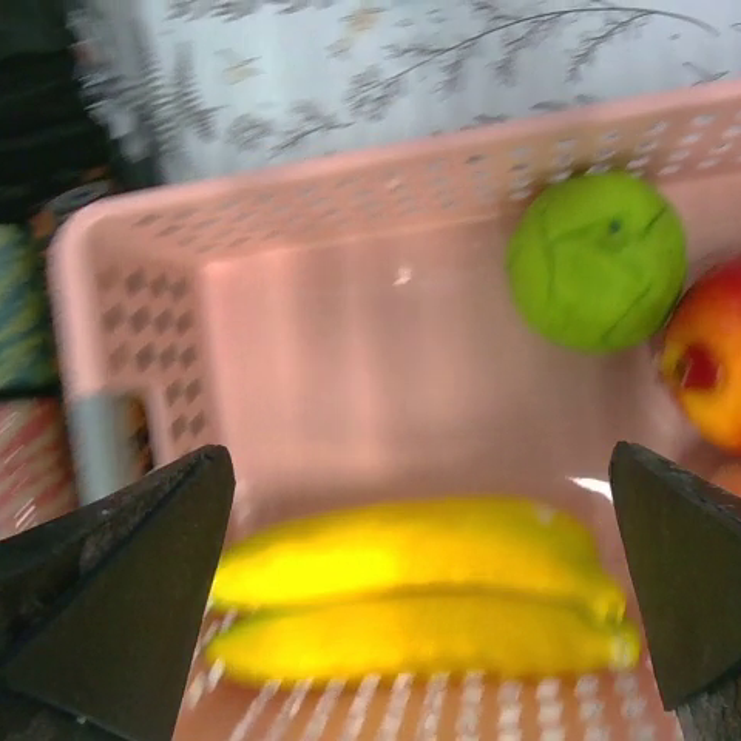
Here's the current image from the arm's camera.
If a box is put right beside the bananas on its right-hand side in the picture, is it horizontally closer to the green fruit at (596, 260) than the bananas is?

yes

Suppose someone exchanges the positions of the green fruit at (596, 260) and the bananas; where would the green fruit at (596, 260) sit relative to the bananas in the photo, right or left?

left

